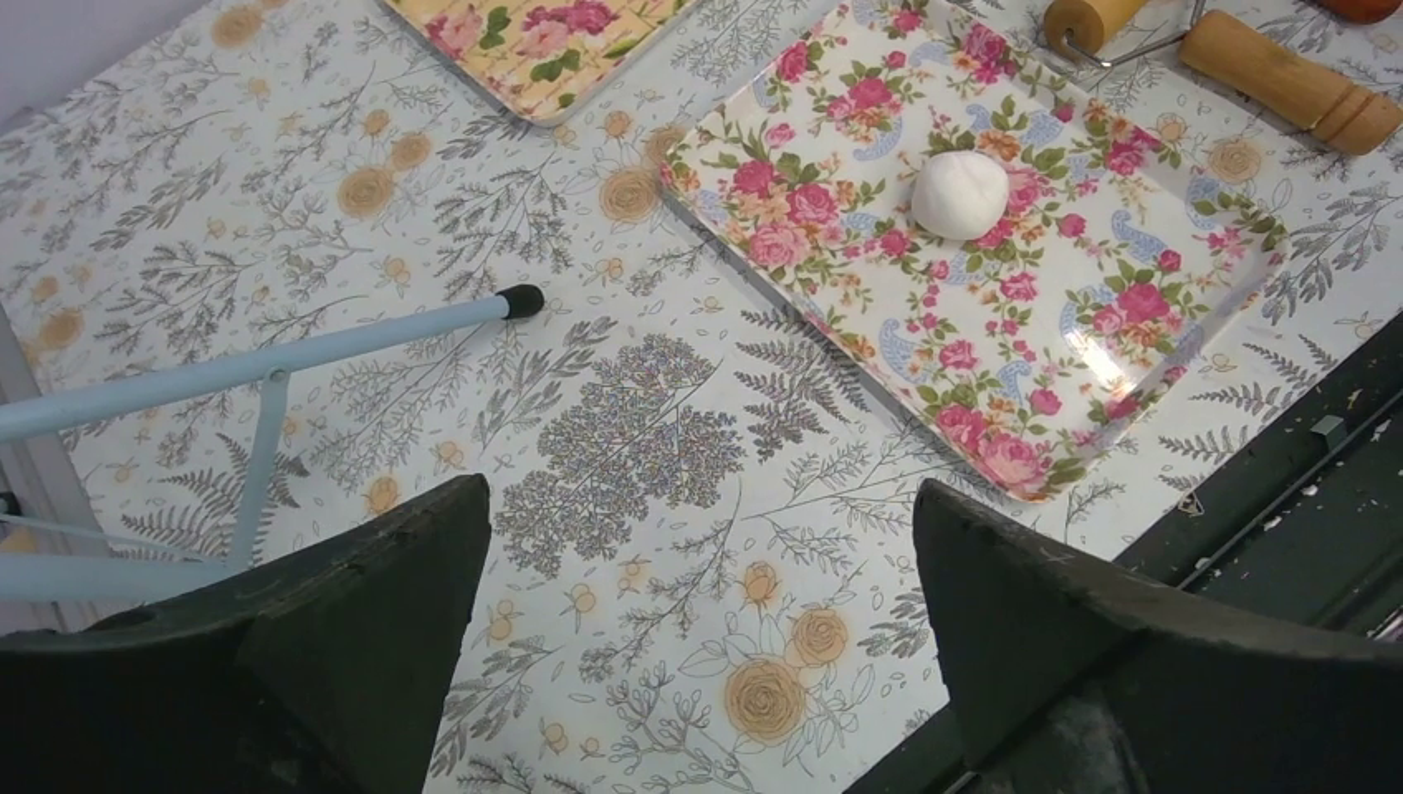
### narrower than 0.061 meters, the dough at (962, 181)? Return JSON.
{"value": true}

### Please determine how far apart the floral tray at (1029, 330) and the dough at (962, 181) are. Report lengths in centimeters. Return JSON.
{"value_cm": 8.9}

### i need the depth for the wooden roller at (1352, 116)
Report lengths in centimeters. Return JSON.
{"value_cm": 37.7}

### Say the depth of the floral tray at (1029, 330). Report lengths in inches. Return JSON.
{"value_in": 15.2}

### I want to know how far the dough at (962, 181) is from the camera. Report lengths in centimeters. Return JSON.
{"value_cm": 37.6}

